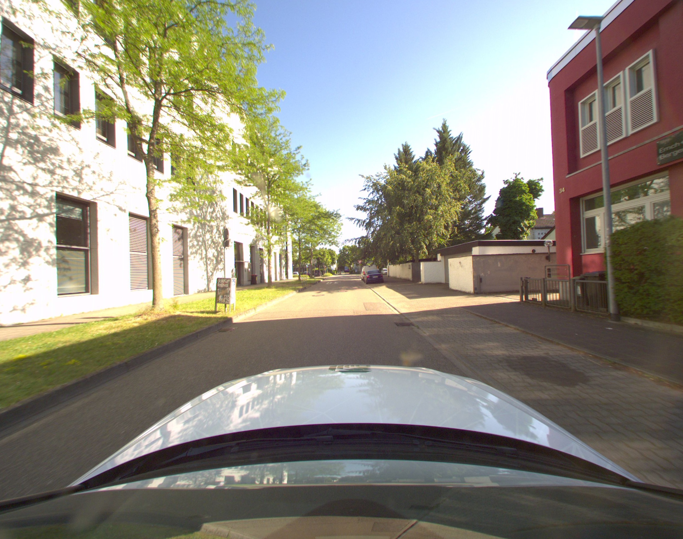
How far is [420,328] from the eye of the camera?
21.7 feet

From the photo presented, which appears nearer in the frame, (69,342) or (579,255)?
(69,342)

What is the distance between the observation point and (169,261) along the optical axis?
1492cm

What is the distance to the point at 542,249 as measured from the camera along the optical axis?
15010mm

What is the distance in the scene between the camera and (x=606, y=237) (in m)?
6.02

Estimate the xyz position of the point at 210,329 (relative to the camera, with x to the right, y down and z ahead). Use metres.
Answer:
(-3.70, 1.67, 6.97)

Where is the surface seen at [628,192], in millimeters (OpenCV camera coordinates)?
(9407, -2478, 8512)

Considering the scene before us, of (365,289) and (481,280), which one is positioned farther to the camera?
(365,289)

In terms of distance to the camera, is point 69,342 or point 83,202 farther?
point 83,202

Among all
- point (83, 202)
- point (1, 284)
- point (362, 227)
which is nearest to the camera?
point (1, 284)

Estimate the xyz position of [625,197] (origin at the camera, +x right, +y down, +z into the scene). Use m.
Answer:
(9.97, -2.49, 9.12)

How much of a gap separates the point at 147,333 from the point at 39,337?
2345mm

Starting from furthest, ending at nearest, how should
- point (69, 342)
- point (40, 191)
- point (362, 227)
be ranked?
point (362, 227) → point (40, 191) → point (69, 342)

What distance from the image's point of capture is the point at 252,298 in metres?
12.8

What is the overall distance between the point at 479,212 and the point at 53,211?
97.0 ft

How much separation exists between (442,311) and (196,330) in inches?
287

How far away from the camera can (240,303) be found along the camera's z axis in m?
11.4

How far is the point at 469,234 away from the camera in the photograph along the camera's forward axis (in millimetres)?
29364

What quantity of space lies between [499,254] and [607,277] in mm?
6920

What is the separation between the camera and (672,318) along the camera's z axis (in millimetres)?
4978

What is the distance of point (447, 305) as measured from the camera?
9.63 metres

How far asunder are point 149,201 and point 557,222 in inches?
548

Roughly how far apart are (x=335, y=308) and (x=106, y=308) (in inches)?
369
